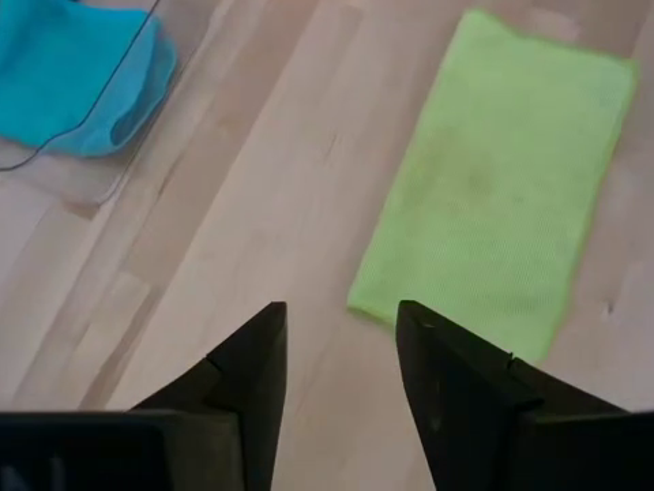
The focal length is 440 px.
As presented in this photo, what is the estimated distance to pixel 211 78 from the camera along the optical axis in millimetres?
413

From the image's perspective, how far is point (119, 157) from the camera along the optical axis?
0.395 metres

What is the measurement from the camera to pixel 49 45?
1.294 feet

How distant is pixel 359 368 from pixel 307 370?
1.58 inches

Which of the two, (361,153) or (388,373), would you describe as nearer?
(388,373)

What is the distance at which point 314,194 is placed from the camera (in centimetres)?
38.0

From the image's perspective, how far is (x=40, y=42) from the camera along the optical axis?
1.283 ft

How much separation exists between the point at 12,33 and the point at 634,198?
55.2 centimetres

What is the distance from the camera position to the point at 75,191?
389 millimetres

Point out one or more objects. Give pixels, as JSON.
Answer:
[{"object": "clear bin", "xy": [123, 126]}]

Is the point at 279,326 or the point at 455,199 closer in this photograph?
the point at 279,326

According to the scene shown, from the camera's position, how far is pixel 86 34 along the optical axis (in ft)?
1.331

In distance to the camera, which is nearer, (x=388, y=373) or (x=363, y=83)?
(x=388, y=373)

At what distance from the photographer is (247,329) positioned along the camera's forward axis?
87 millimetres

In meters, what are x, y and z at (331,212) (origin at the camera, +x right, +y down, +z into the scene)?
(0.003, -0.028, 0.375)

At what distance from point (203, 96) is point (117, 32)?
106 millimetres

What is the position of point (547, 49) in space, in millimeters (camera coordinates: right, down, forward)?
(196, -175, 407)
